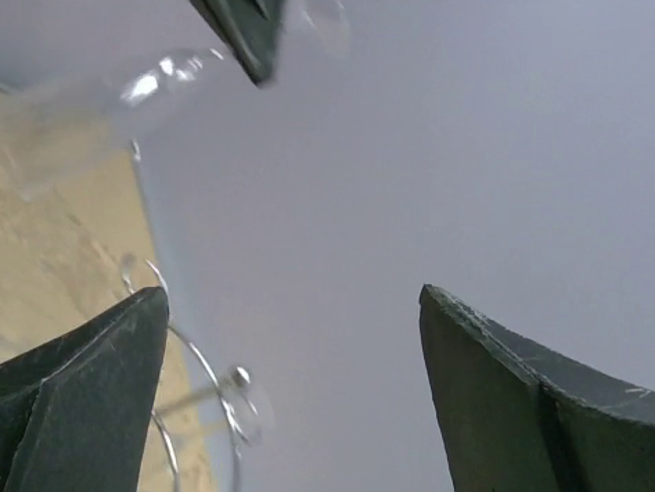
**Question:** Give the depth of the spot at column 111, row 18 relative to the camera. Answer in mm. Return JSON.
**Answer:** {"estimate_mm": 713}

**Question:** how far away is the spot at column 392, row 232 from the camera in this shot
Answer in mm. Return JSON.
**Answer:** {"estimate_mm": 706}

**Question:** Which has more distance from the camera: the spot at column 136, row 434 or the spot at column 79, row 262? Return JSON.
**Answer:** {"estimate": "spot at column 79, row 262"}

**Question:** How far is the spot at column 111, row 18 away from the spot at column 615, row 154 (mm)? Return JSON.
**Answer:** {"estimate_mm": 651}

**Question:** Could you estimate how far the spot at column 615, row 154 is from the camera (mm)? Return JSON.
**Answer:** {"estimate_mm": 609}

